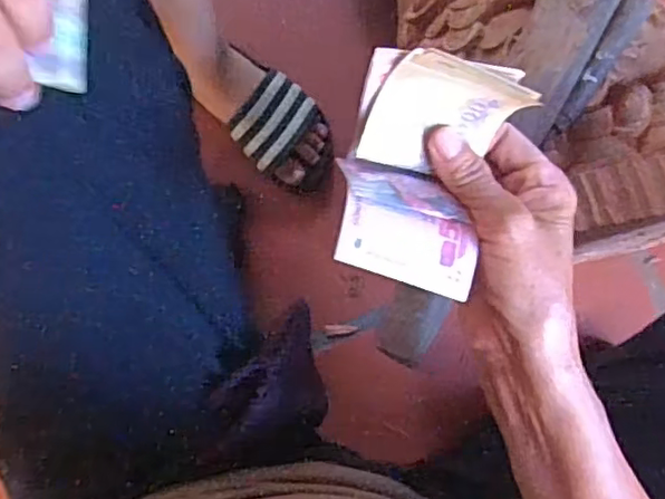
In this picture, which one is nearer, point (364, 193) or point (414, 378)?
point (364, 193)

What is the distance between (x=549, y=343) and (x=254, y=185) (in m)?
0.418

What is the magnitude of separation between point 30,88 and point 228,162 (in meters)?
0.441

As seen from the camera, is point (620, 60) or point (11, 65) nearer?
point (11, 65)

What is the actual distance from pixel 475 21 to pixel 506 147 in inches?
8.24

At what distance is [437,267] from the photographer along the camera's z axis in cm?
29.9

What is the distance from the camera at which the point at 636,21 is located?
1.468ft

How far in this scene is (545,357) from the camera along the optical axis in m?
0.304

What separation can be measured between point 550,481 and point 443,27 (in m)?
0.351

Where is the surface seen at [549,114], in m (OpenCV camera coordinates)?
(0.146, -0.091, 0.430)

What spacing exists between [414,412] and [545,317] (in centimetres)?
34.4

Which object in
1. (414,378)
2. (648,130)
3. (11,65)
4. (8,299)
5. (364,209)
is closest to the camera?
(11,65)

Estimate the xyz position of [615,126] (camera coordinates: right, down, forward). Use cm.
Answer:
(20.5, -8.9, 45.8)

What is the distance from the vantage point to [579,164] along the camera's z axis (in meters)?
0.449

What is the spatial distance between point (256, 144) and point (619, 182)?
0.350 metres

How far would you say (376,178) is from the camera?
1.027 ft

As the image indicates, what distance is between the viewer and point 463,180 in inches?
12.25

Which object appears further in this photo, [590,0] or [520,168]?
[590,0]

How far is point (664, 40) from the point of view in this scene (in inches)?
19.36

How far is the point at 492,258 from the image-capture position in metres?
0.305

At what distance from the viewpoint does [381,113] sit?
0.303 meters

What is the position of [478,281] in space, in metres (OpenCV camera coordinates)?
(0.070, 0.015, 0.313)

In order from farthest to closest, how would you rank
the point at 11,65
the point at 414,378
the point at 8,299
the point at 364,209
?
the point at 414,378, the point at 8,299, the point at 364,209, the point at 11,65
